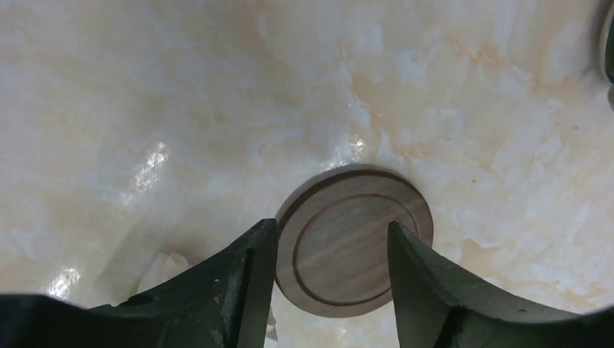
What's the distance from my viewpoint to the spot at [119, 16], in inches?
The spot at [119, 16] sits about 5.6 in away.
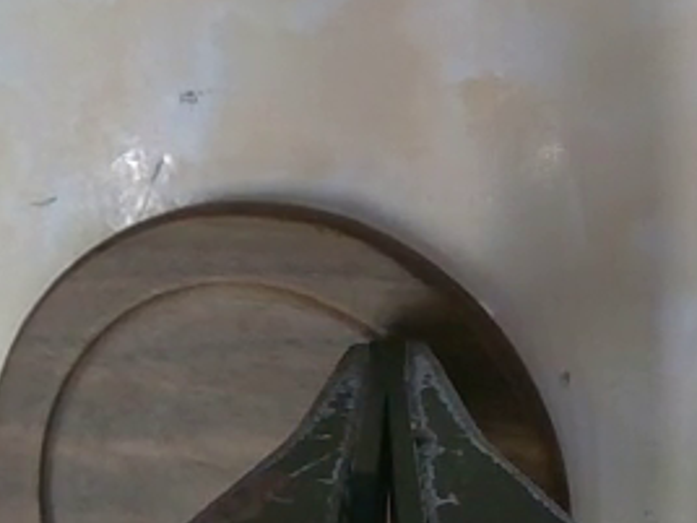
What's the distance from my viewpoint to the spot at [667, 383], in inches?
The spot at [667, 383] sits about 5.8 in away.
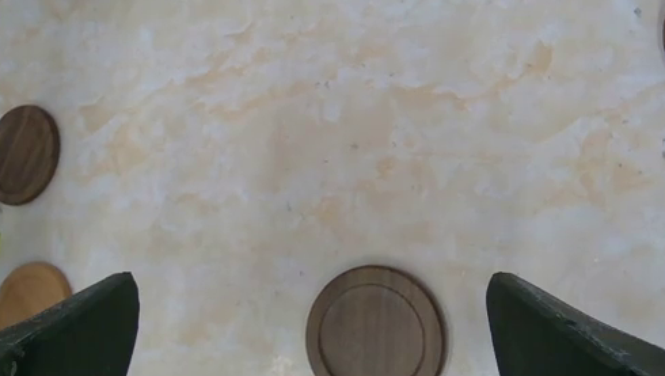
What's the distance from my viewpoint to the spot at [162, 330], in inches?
The spot at [162, 330] sits about 16.8 in away.
